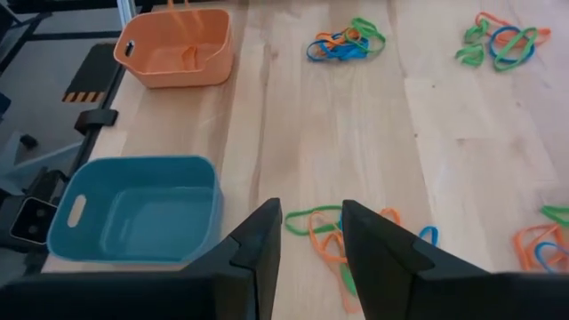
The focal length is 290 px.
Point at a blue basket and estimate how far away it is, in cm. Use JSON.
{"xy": [148, 222], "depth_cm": 32.3}
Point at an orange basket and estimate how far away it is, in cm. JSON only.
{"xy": [164, 34], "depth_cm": 44.2}
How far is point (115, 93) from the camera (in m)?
0.43
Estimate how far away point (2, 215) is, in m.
0.29
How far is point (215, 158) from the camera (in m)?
0.36
